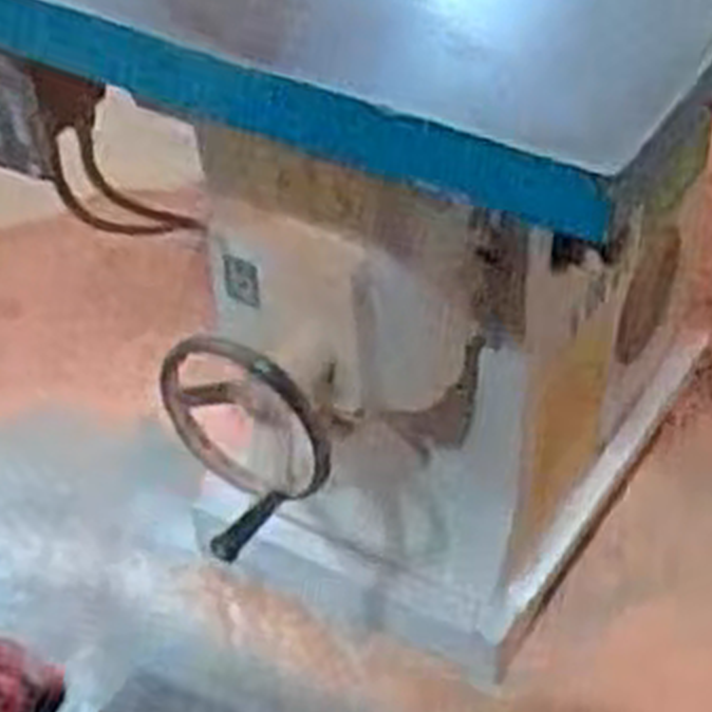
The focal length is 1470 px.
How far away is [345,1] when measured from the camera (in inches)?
43.57

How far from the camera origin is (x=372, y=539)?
5.310 feet

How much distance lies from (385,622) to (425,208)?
2.034 ft

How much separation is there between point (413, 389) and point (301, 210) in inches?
8.21

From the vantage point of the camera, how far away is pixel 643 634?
5.248ft

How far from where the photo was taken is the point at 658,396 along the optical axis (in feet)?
6.03

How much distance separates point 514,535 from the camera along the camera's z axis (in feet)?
5.19

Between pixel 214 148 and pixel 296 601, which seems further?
pixel 296 601

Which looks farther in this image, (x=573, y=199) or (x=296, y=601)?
(x=296, y=601)

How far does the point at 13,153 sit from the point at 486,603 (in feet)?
2.35

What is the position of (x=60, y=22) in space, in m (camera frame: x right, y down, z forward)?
(-0.202, -0.230, 1.048)

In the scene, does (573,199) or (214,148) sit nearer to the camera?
(573,199)

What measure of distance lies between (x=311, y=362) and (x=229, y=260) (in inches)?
4.73

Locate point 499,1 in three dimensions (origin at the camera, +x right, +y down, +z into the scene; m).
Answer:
(0.109, -0.269, 1.115)

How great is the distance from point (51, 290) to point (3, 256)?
0.08 meters

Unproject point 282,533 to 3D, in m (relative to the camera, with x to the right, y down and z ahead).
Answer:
(-0.080, 0.196, 1.644)

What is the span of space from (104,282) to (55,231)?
10.9 cm

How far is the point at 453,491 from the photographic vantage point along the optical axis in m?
1.59

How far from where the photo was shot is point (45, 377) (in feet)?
6.37

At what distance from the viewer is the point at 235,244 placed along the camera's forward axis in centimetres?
125.9

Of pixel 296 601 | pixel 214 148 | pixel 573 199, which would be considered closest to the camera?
pixel 573 199

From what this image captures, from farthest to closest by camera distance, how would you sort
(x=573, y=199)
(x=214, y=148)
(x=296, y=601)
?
(x=296, y=601), (x=214, y=148), (x=573, y=199)

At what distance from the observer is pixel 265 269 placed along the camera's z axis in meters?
1.26
